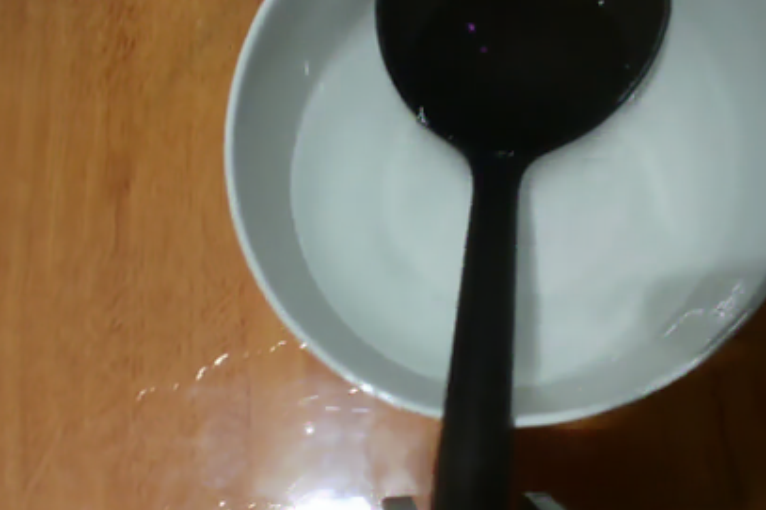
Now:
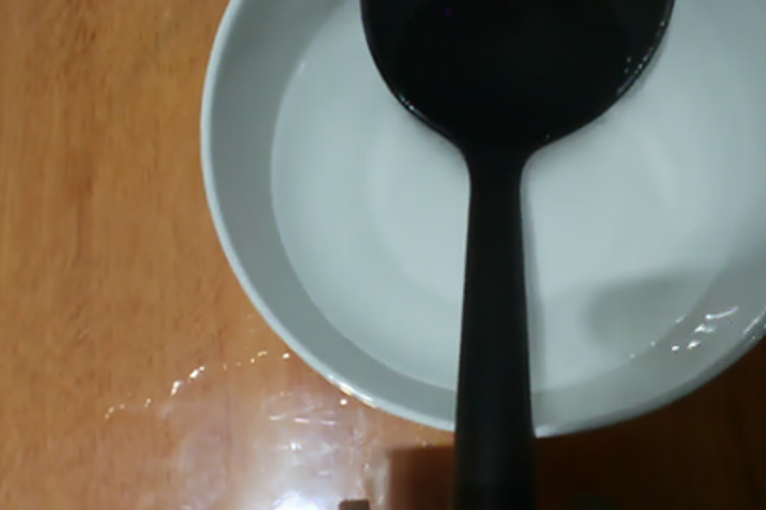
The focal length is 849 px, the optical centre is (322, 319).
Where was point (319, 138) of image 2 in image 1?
[335, 145]
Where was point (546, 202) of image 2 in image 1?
[545, 207]
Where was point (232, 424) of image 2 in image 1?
[252, 407]
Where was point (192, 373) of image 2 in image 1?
[217, 360]
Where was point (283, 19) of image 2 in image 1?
[302, 36]
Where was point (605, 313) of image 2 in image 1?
[597, 312]
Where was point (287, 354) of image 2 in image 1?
[302, 345]
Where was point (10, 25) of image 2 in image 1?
[56, 35]
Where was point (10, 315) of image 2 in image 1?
[52, 303]
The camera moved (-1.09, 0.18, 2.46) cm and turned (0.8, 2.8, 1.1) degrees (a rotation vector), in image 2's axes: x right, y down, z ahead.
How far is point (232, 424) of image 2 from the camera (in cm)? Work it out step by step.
Same point in image 1: (252, 407)
Lens distortion: small
Corrected for the turn = (252, 407) rotated by (-0.8, -2.8, -1.1) degrees = (212, 421)
Parallax in x = 212 - 232 = -20 px
Pixels from centre = 212 - 322 = -110 px
Depth = (focal length * move right - pixels from centre * move ahead) / parallax = (849 * (-1.09) - (-110) * 2.46) / (-20) = (-925.41 - (-270.6)) / (-20) = -654.81 / (-20) = 32.7 cm
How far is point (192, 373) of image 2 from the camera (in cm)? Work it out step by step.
Same point in image 1: (217, 360)
Lens distortion: small
Corrected for the turn = (217, 360) rotated by (-0.8, -2.8, -1.1) degrees = (175, 375)
Parallax in x = 175 - 192 = -17 px
Pixels from centre = 175 - 322 = -147 px
Depth = (focal length * move right - pixels from centre * move ahead) / parallax = (849 * (-1.09) - (-147) * 2.46) / (-17) = (-925.41 - (-361.62)) / (-17) = -563.79 / (-17) = 33.2 cm
